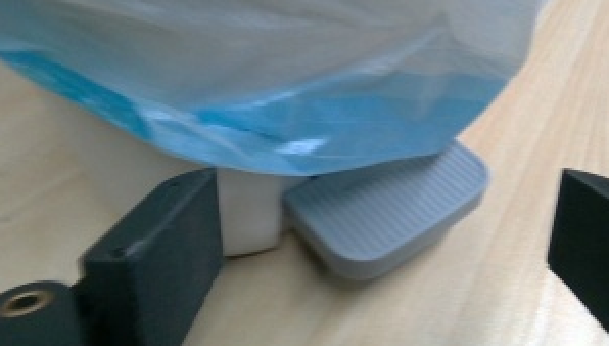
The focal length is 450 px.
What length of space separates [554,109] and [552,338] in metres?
0.133

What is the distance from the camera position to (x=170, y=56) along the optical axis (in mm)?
99

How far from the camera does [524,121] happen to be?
0.720ft

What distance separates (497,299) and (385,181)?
0.192ft

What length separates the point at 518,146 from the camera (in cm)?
20.7

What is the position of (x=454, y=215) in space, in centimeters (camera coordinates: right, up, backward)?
(5.2, -1.5, -14.9)

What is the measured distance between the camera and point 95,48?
98 mm

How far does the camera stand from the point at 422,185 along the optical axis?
0.154 m

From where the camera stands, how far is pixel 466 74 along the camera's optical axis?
0.126 m

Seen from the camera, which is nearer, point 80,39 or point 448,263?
point 80,39

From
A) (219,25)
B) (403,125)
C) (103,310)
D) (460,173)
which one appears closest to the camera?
(103,310)

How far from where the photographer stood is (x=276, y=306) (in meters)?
0.154

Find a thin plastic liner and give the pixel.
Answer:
(252, 31)

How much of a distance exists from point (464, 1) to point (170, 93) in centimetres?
7.5

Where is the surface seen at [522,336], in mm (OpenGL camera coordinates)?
(74, -55, -144)

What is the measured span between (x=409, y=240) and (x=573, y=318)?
6.8cm

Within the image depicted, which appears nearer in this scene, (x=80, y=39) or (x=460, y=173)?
(x=80, y=39)

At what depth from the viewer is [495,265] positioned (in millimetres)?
163
